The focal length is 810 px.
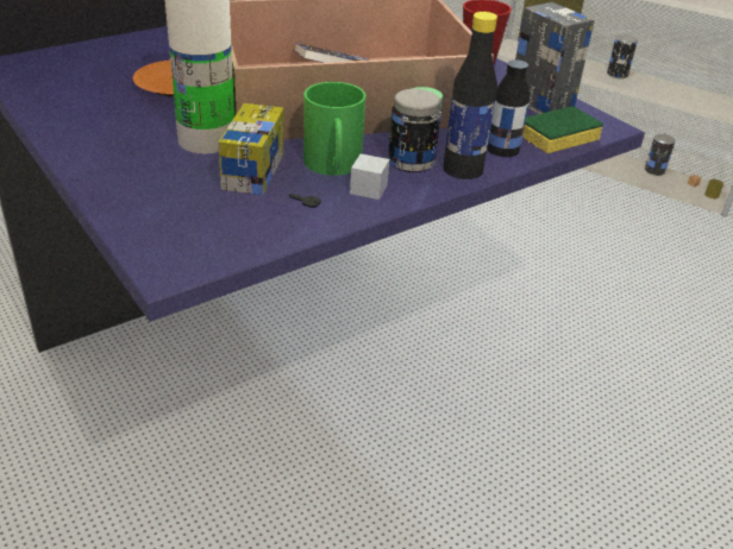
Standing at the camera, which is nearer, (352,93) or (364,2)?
(352,93)

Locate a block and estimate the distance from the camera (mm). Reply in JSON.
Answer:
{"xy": [369, 176], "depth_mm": 1106}

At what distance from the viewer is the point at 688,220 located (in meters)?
2.474

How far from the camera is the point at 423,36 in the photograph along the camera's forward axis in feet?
4.993

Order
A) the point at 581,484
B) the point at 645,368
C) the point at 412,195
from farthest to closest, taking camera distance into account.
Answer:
the point at 645,368, the point at 581,484, the point at 412,195

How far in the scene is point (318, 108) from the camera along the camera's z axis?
3.656 ft

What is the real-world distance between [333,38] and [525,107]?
0.448m

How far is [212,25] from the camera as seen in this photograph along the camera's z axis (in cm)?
109.3

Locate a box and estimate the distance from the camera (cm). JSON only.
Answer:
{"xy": [251, 149], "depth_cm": 107.6}

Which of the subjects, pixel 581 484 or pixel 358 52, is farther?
pixel 581 484

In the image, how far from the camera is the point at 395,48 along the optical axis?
59.95 inches

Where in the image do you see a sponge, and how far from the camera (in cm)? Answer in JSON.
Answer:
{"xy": [562, 130], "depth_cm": 126.0}

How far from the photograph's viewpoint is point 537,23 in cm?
130.9

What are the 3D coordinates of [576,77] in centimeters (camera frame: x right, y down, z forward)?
(34.5, -32.4, 134.1)

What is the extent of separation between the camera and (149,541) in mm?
1477

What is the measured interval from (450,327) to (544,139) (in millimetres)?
835

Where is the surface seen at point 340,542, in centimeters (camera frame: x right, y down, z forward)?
(-4.8, 49.8, 150.2)

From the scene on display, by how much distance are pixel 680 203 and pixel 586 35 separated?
1408 mm

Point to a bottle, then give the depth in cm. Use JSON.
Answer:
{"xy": [509, 111], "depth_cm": 119.7}

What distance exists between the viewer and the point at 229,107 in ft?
3.888

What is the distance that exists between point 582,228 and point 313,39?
1221 mm
